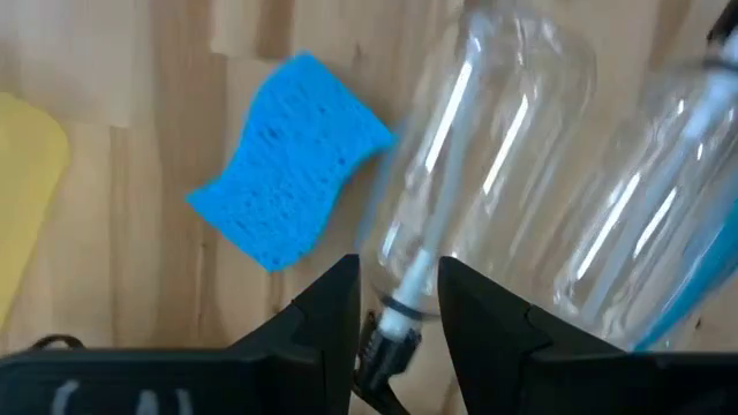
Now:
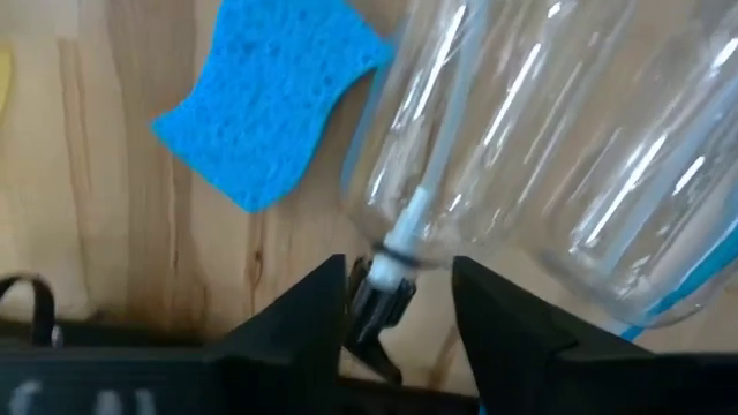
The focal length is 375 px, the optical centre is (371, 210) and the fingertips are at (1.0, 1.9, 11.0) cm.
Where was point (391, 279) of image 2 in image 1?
[399, 329]
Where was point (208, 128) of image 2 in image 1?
[237, 199]
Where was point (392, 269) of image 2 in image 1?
[400, 320]
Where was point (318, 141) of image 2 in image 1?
[331, 210]
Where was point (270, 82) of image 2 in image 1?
[292, 162]
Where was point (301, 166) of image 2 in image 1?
[316, 231]
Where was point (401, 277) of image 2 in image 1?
[408, 327]
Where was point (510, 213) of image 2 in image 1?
[502, 267]
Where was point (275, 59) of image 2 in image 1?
[297, 143]
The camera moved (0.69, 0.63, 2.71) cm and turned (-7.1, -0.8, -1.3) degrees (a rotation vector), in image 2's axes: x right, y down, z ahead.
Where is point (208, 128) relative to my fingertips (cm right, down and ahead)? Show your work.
Same point in image 1: (237, 199)
Lens distortion: small
Without the rotation = (237, 199) rotated by (7.1, 0.8, 1.3) degrees = (242, 149)
Parallax in x = 242 - 208 = 34 px
Pixels from centre = 242 - 371 = -129 px
Depth = (focal length * move right - pixels from centre * move ahead) / parallax = (375 * 0.69 - (-129) * 2.71) / 34 = (258.75 - (-349.59)) / 34 = 608.34 / 34 = 17.9 cm
Right of the camera = (x - centre x) * depth / focal length = (208 - 371) * 17.9 / 375 = -7.8 cm
Down from the camera = (y - centre y) * depth / focal length = (128 - 210) * 17.9 / 375 = -3.9 cm
Offset = (right, down, depth) - fingertips = (-7.8, -3.9, 17.9) - (1.0, 1.9, 11.0) = (-8.8, -5.8, 6.9) cm
Would the fingertips close on that exact spot? no
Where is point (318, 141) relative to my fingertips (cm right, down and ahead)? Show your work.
Same point in image 1: (331, 210)
Lens distortion: small
Without the rotation = (331, 210) rotated by (7.1, 0.8, 1.3) degrees = (337, 162)
Parallax in y = 162 - 141 = 21 px
Pixels from centre = 162 - 210 = -48 px
Depth = (focal length * move down - pixels from centre * move ahead) / parallax = (375 * 0.63 - (-48) * 2.71) / 21 = (236.25 - (-130.08)) / 21 = 366.33 / 21 = 17.4 cm
Right of the camera = (x - centre x) * depth / focal length = (318 - 371) * 17.4 / 375 = -2.5 cm
Down from the camera = (y - centre y) * depth / focal length = (141 - 210) * 17.4 / 375 = -3.2 cm
Offset = (right, down, depth) - fingertips = (-2.5, -3.2, 17.4) - (1.0, 1.9, 11.0) = (-3.5, -5.1, 6.4) cm
Would the fingertips close on that exact spot? no
